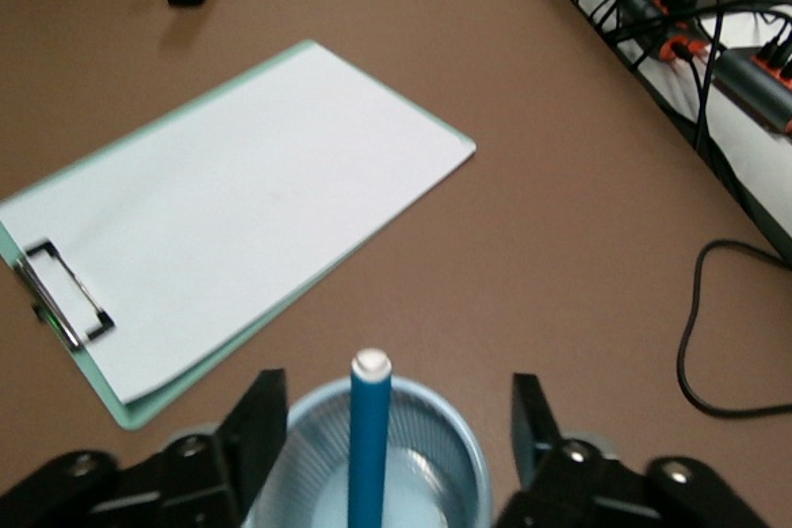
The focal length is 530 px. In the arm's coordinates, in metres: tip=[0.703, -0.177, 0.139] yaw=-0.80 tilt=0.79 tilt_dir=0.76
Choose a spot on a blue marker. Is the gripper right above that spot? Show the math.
Blue marker: pixel (371, 366)
Spot straight below the gripper: (413, 483)
Offset right in the picture ≈ -0.013 m
Offset up in the picture ≈ 0.020 m
Picture right, in the arm's axes = (cos(yaw), sin(yaw)) = (cos(-0.80), sin(-0.80)) = (0.697, -0.717)
Picture up, in the arm's axes = (-sin(yaw), cos(yaw)) = (0.717, 0.697)
Move = offset right × picture right + offset up × picture up = -0.013 × (0.697, -0.717) + 0.020 × (0.717, 0.697) = (0.005, 0.023) m
New position = tip + move = (0.703, -0.177) + (0.005, 0.023) = (0.708, -0.154) m
Length of the move = √(0.005² + 0.023²) = 0.024 m
Lined up (within 0.02 m)? 0.024 ≥ 0.02, so no
